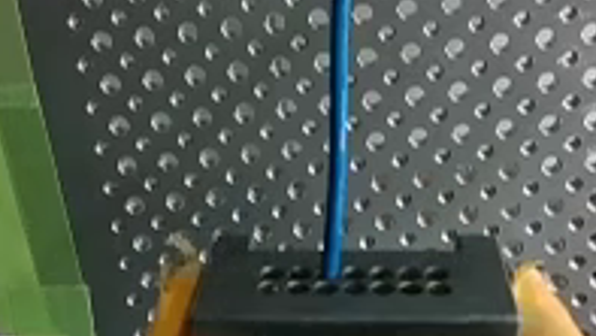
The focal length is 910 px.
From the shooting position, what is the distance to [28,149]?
1.449 feet

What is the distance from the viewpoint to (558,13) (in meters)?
0.399

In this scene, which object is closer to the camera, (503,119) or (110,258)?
(503,119)

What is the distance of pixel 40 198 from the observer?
1.473ft

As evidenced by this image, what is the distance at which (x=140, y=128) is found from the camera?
0.433m

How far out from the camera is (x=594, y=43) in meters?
0.401

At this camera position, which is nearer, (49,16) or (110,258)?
(49,16)

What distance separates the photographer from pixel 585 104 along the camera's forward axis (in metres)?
0.410

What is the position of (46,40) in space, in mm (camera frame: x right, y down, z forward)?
(-115, -58, 424)

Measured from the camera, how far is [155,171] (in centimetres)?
43.9

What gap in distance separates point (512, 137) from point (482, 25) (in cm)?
5.4

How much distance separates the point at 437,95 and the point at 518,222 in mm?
74

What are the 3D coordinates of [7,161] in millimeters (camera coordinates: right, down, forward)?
(-139, -3, 445)

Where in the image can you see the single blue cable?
(340, 49)

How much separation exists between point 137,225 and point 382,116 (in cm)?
13.2

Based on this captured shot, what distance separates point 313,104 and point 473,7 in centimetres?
8.5

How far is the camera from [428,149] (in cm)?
42.4
